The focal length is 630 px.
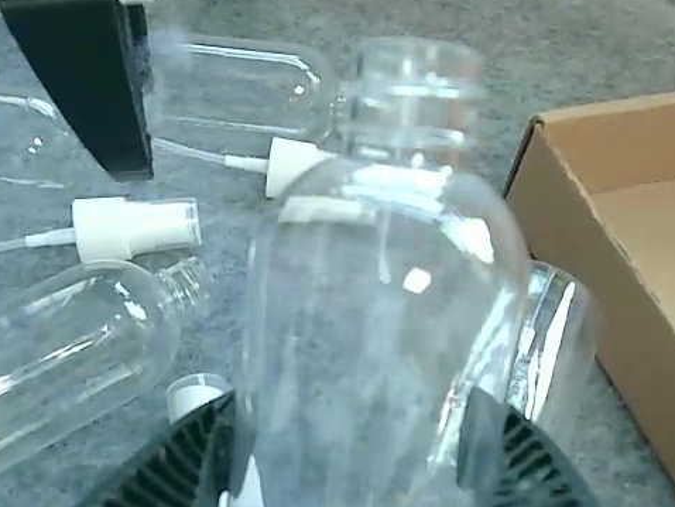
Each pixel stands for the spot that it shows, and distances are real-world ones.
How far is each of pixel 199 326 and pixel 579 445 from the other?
0.407 ft

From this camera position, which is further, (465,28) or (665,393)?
(465,28)

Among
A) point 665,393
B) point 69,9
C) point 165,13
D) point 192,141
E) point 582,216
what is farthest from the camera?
point 165,13

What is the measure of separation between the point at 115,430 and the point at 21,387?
0.034 meters

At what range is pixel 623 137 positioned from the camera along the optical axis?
24.1 centimetres

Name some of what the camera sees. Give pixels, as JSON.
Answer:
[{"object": "clear bottle", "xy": [379, 328]}]

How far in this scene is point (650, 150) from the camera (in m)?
0.251

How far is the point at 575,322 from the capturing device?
0.577 ft

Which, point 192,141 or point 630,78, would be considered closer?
point 192,141

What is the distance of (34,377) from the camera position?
19.3cm

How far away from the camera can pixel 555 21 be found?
354 millimetres

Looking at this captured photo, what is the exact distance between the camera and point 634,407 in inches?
7.65

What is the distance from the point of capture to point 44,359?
0.649 feet

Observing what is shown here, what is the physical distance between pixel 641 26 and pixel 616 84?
0.062m

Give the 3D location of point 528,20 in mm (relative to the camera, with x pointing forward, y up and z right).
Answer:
(353, 125, 103)

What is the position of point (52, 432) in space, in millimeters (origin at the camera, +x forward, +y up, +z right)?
(182, -52, -83)

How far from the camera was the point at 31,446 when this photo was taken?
0.585ft

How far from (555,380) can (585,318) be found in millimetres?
24
